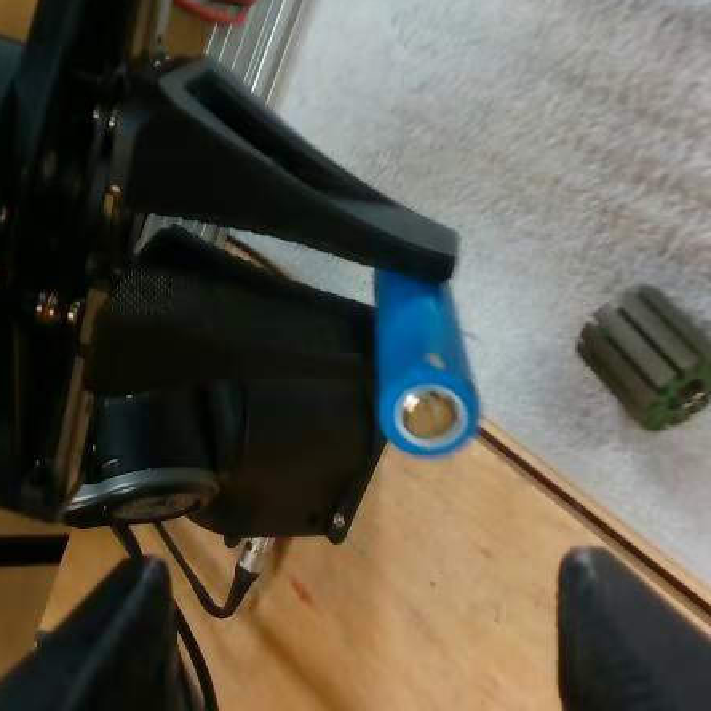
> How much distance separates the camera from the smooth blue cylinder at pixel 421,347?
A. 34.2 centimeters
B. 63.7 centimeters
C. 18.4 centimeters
C
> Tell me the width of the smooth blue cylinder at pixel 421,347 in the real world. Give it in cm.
1.7 centimeters.
